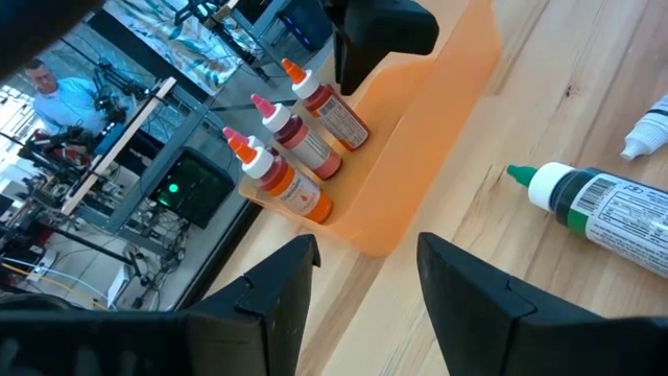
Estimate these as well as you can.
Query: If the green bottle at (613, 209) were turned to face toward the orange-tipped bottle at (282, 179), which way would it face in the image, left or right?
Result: left
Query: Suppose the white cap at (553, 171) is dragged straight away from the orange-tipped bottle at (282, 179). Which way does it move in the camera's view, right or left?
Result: right
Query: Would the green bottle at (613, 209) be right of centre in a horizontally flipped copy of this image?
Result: no
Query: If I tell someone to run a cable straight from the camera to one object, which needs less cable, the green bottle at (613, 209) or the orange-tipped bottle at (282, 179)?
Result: the green bottle
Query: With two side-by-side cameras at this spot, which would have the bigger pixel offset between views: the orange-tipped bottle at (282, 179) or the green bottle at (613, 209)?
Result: the green bottle
